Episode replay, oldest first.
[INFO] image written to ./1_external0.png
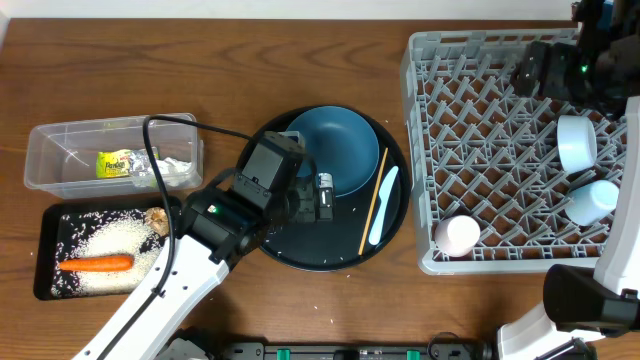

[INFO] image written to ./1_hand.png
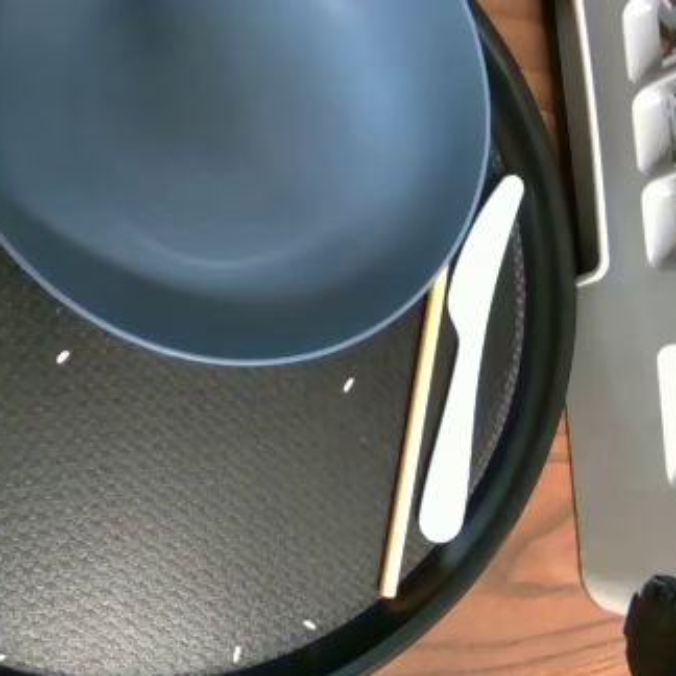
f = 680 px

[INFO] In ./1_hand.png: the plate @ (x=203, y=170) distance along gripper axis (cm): 21.8
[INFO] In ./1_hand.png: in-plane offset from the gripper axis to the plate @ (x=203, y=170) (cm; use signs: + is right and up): -4.5, 2.5
